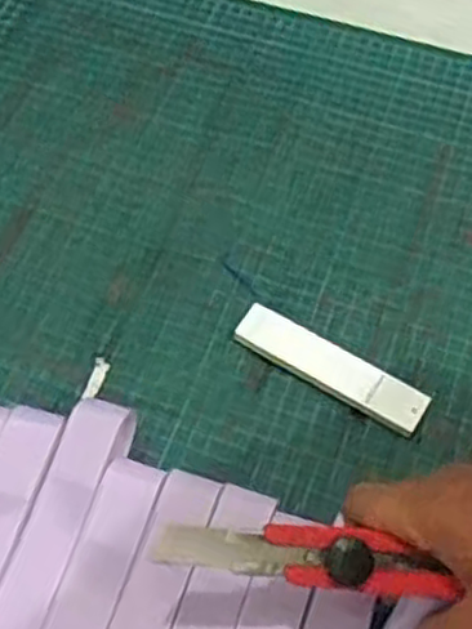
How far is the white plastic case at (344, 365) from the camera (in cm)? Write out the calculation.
Endpoints: (241, 319), (422, 419)
True size ≈ 12.0 cm
Apparent size = √((422 − 241)² + (419 − 319)²) = 207 px
Focal length ≈ 890 px
Distance from the camera = focal length × true size / apparent size = 890 × 12.0 / 207 = 51.6 cm
